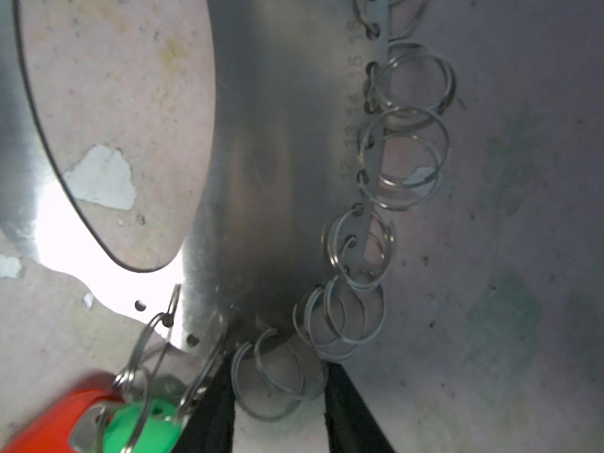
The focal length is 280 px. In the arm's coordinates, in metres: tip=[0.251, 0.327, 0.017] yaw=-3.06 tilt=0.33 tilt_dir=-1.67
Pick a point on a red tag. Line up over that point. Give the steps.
Red tag: at (58, 420)
Going straight down, the gripper lands at: (272, 366)
Gap right in the image: about -0.068 m
Gap up in the image: about -0.010 m
Image right, in the arm's axes = (cos(yaw), sin(yaw)) = (cos(-3.06), sin(-3.06)) = (-0.997, -0.082)
Image up, in the arm's axes = (-sin(yaw), cos(yaw)) = (0.082, -0.997)
Move = gap right * image right + gap up * image up = -0.068 * (-0.997, -0.082) + (-0.010) * (0.082, -0.997) = (0.067, 0.016) m
Goal = tip + move = (0.251, 0.327) + (0.067, 0.016) = (0.318, 0.343) m
Distance to move = sqrt(0.067^2 + 0.016^2) = 0.069 m
Lined up to begin with (within 0.02 m)? 0.069 >= 0.02, so no
